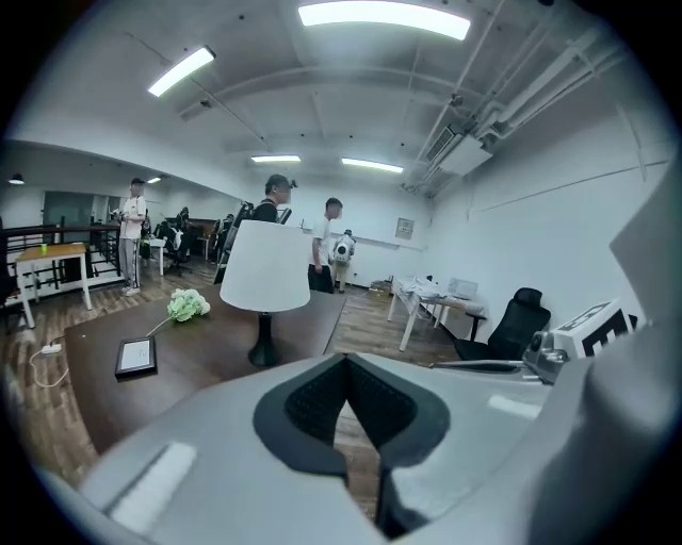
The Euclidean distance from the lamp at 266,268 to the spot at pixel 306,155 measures 4.08 m.
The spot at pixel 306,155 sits 3.18 m from the camera.
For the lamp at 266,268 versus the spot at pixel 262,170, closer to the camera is the lamp at 266,268.
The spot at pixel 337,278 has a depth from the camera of 3.95 m.
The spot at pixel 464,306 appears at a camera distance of 1.53 m.
